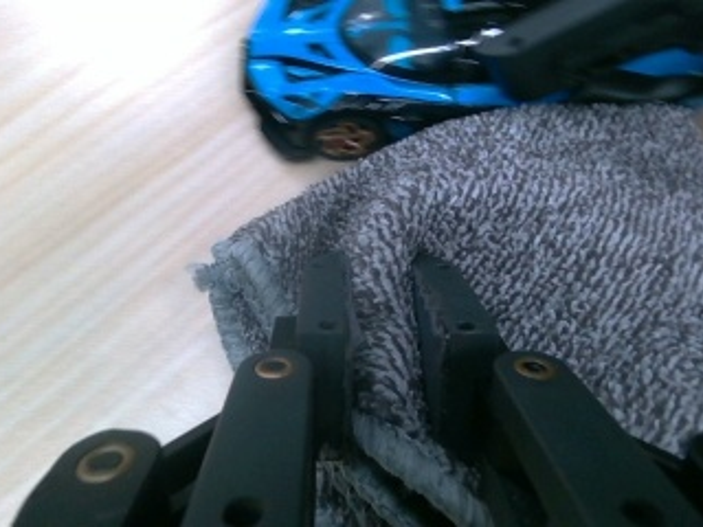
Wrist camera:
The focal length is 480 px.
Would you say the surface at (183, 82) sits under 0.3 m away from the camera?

yes

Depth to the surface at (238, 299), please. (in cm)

around 9.9 cm

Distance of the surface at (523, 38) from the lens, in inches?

around 4.7 in

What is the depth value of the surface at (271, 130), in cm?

around 15.0 cm

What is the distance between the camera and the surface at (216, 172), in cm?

around 15.2 cm

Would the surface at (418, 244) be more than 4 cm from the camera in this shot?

yes

